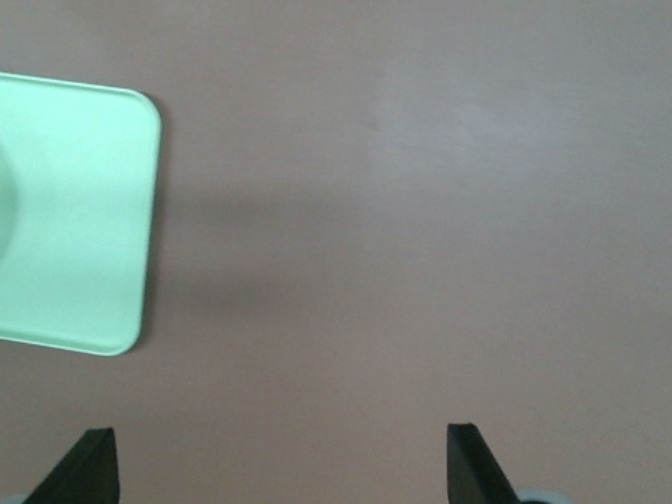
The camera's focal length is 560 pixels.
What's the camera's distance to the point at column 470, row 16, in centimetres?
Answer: 50.9 centimetres, roughly.
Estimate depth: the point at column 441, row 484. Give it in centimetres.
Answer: The camera is 58.1 centimetres from the point at column 441, row 484.
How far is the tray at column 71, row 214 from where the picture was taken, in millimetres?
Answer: Looks like 551 millimetres.
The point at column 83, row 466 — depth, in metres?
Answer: The depth is 0.128 metres.
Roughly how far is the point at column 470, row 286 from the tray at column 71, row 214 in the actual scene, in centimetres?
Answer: It comes to 40.0 centimetres.
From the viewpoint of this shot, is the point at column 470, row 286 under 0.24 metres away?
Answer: No.
